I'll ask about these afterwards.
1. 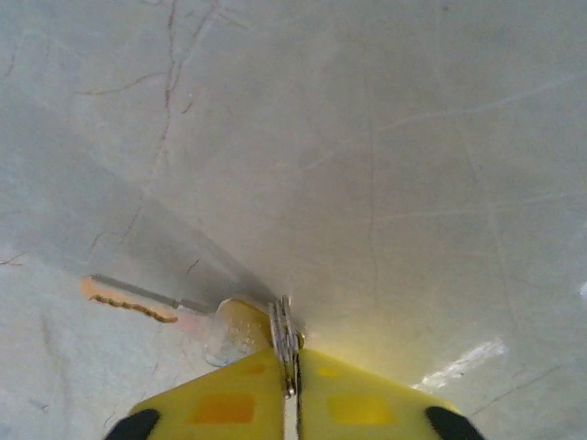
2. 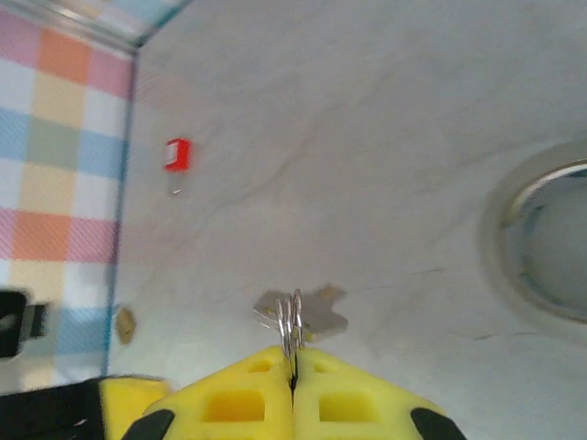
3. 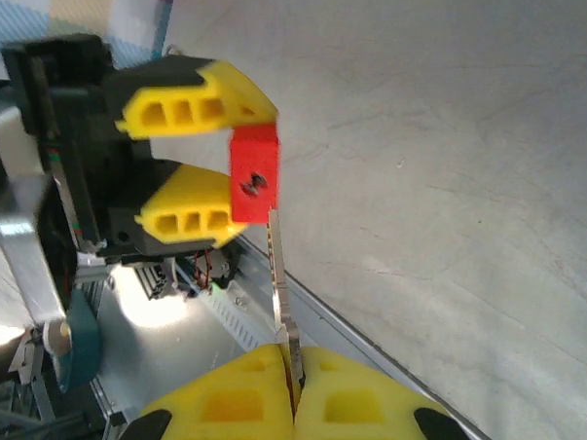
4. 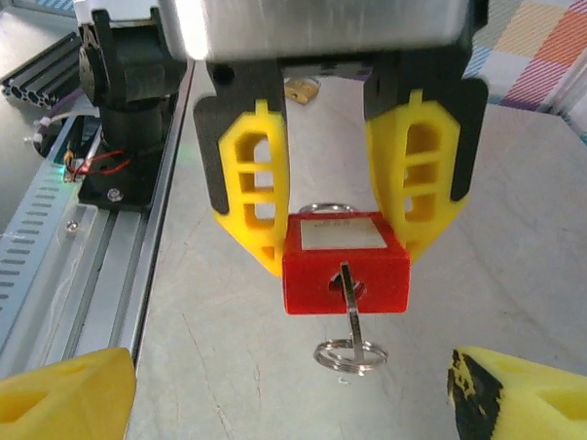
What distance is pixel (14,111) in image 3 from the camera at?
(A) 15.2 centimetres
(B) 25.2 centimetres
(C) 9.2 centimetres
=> (A) 15.2 centimetres
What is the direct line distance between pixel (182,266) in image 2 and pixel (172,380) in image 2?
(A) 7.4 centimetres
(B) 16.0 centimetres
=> (B) 16.0 centimetres
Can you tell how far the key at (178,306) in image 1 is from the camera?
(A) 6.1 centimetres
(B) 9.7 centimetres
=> (B) 9.7 centimetres
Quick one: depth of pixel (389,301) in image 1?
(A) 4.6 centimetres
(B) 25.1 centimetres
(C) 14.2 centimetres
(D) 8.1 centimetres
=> (D) 8.1 centimetres
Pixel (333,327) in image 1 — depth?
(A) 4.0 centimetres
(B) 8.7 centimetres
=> (B) 8.7 centimetres
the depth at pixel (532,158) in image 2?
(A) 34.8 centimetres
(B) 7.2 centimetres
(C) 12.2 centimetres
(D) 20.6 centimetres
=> (D) 20.6 centimetres
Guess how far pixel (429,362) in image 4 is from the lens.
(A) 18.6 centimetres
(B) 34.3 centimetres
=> (B) 34.3 centimetres
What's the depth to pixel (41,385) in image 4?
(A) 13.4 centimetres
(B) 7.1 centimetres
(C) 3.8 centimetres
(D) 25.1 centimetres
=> (B) 7.1 centimetres
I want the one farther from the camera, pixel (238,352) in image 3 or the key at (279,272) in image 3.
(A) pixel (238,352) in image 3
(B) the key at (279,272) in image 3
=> (A) pixel (238,352) in image 3
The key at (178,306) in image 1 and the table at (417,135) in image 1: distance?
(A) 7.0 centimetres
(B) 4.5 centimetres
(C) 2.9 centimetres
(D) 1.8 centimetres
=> (A) 7.0 centimetres
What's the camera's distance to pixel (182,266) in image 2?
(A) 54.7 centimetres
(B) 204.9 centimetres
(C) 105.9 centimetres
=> (A) 54.7 centimetres
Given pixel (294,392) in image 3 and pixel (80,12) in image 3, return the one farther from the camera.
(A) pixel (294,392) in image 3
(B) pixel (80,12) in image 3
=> (B) pixel (80,12) in image 3
